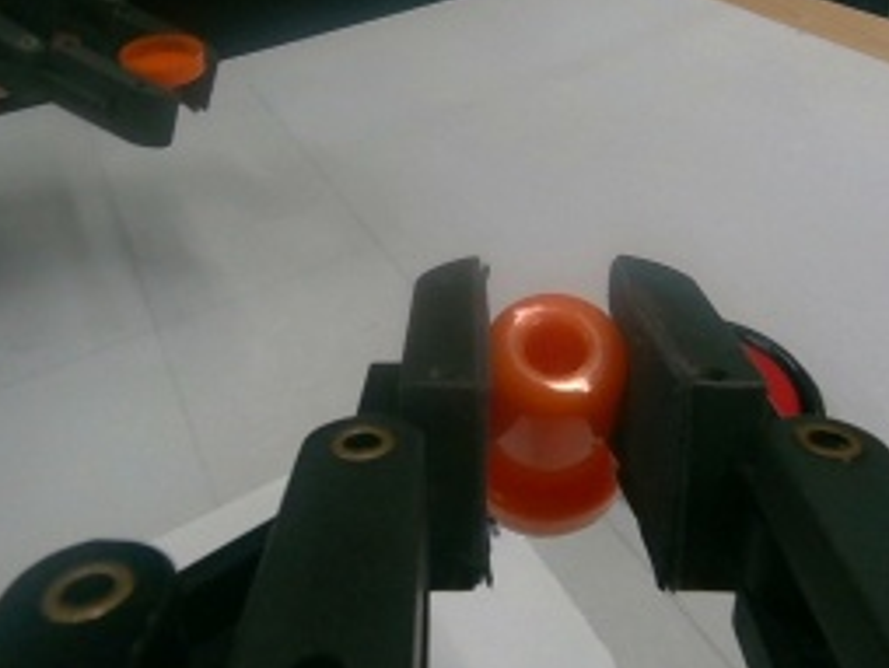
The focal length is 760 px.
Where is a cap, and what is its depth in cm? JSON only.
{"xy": [162, 57], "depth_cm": 25.3}
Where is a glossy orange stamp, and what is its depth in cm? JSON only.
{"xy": [554, 403], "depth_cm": 8.9}
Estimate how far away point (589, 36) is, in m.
0.466
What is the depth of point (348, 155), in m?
0.378
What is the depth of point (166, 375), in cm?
26.6
